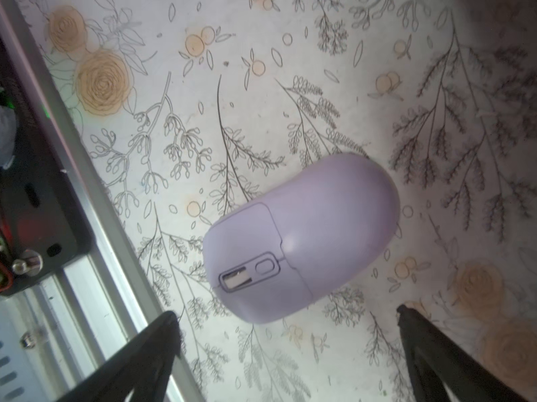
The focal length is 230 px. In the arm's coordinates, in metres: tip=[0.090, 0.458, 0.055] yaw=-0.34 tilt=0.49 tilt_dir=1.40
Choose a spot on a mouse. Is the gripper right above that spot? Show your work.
Mouse: at (295, 242)
Where the gripper would land: (291, 311)
Gap right in the image ≈ 0.002 m
Gap up in the image ≈ 0.033 m
Image right, in the arm's axes = (cos(yaw), sin(yaw)) = (cos(-0.34), sin(-0.34)) = (0.943, -0.333)
Image up, in the arm's axes = (-sin(yaw), cos(yaw)) = (0.333, 0.943)
Move = gap right × image right + gap up × image up = 0.002 × (0.943, -0.333) + 0.033 × (0.333, 0.943) = (0.013, 0.030) m
New position = tip + move = (0.090, 0.458) + (0.013, 0.030) = (0.103, 0.488) m
Distance to move = √(0.013² + 0.030²) = 0.033 m
Lined up (within 0.02 m)? 0.033 ≥ 0.02, so no
